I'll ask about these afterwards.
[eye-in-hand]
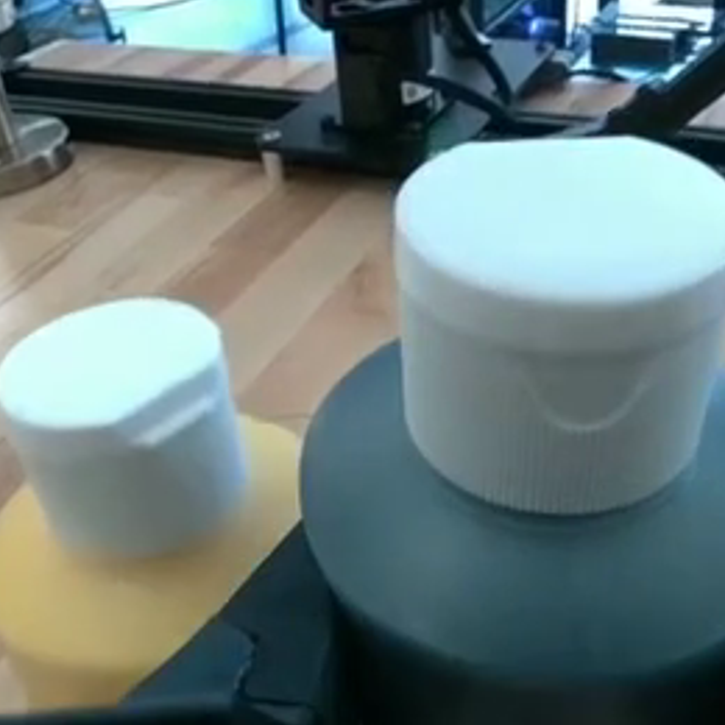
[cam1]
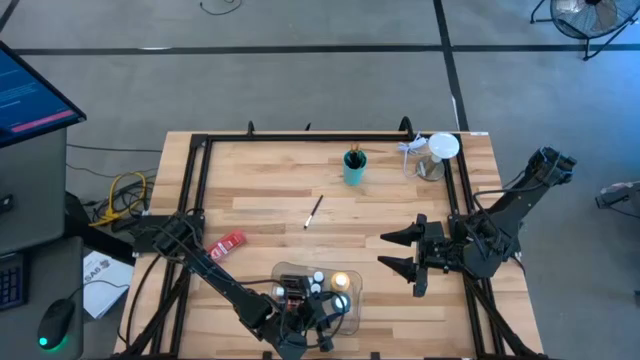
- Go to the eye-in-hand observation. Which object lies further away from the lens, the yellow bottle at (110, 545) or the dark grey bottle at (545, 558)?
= yellow bottle
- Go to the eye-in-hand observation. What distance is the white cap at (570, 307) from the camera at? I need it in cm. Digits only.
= 6.1
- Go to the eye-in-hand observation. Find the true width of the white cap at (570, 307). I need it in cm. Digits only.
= 2.4
